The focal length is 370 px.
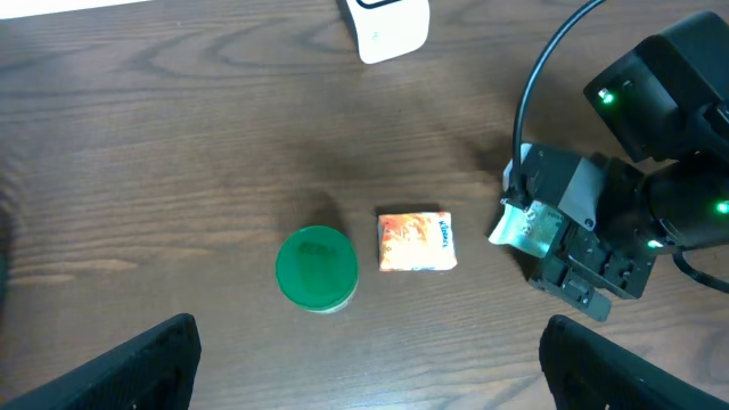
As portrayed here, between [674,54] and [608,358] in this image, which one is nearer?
[608,358]

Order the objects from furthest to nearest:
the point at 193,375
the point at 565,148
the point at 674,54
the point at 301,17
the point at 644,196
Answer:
1. the point at 301,17
2. the point at 565,148
3. the point at 644,196
4. the point at 674,54
5. the point at 193,375

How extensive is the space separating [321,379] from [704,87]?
0.34 m

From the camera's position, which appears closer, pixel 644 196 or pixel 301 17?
pixel 644 196

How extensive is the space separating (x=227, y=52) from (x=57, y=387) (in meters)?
0.46

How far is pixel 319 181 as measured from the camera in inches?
15.74

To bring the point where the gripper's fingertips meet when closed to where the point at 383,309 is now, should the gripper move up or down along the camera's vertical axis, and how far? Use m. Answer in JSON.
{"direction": "down", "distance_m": 0.068}

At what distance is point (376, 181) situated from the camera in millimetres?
402

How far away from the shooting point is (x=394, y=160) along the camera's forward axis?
0.41m

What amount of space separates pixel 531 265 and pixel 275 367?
0.27 metres

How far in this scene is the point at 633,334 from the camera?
14.21 inches

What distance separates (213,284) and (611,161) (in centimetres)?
37.4

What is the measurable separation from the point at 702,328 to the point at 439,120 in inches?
13.37

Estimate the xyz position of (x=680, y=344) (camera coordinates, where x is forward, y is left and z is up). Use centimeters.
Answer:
(35.9, -30.7, -13.7)

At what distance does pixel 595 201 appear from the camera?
0.29 m

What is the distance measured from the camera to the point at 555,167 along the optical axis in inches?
11.48

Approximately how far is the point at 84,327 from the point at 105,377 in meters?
0.37

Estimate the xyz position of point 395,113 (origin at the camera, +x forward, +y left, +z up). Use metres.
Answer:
(0.429, -0.033, 0.106)

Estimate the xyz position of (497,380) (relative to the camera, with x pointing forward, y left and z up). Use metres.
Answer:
(0.344, -0.121, -0.165)

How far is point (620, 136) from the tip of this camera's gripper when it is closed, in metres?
0.22

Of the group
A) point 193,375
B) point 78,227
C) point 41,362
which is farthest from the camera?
point 78,227

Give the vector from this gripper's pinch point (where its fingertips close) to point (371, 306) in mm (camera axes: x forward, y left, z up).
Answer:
(266, -5, -66)

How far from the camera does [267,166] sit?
404 millimetres

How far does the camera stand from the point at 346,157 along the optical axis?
16.13 inches

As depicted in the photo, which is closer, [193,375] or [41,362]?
[193,375]

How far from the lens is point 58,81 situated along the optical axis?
429 millimetres

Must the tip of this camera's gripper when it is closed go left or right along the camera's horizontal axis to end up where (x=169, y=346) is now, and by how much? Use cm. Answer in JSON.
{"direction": "left", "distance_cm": 4.6}
